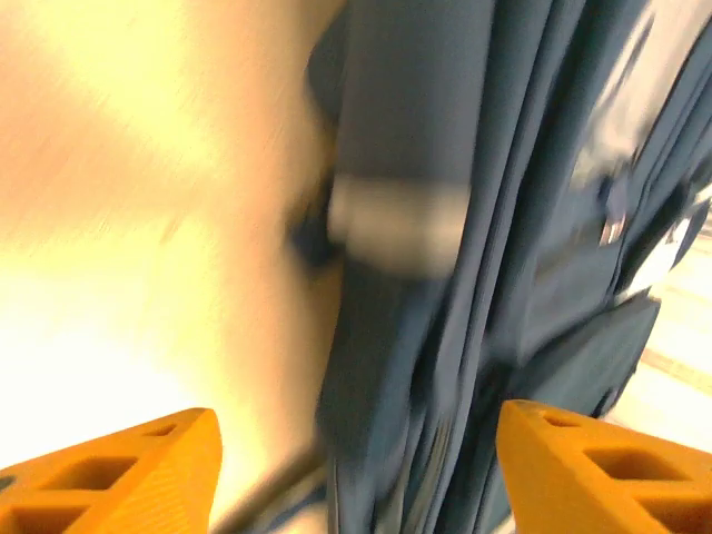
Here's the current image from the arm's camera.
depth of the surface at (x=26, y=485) Roughly 6.3 centimetres.
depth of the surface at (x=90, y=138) Roughly 10.3 centimetres.
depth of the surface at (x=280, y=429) Roughly 19.0 centimetres.
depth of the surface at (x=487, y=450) Roughly 21.4 centimetres.
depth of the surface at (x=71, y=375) Roughly 12.1 centimetres.
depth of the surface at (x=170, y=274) Roughly 13.0 centimetres.
